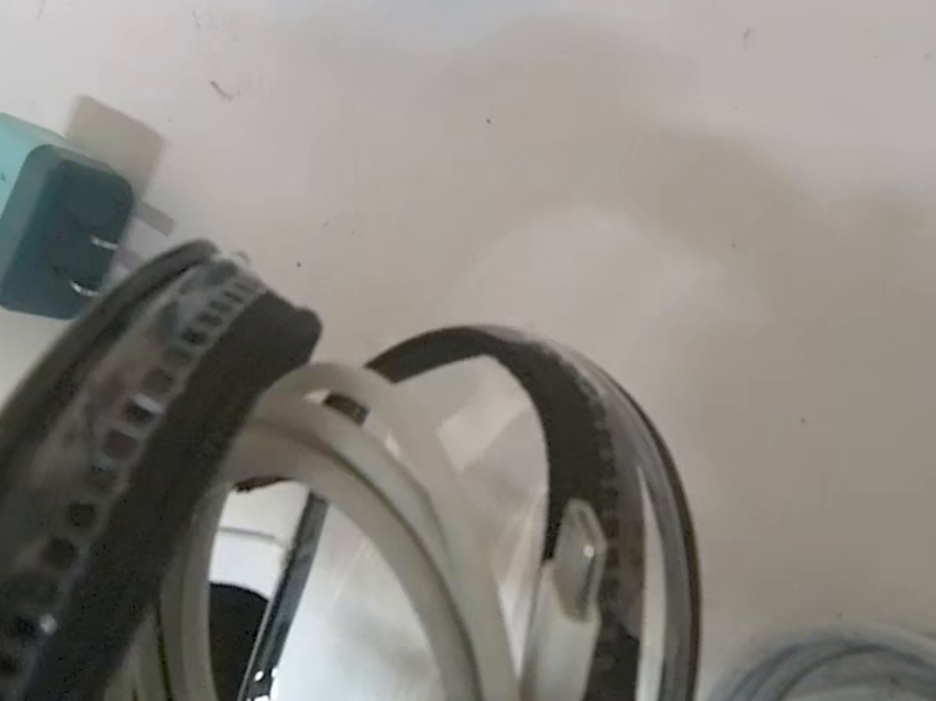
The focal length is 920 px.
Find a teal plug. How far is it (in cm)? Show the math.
Location: (34, 218)
Opposite edges: (0, 304), (67, 143)
Size in the image = √((67 − 0)² + (304 − 143)²) = 174 px
Real size ≈ 4.3 cm
Distance from the camera = focal length × real size / size in the image = 920 × 4.3 / 174 = 22.7 cm
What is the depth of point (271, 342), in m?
0.11
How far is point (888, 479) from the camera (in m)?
0.15
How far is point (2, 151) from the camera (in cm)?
24.5
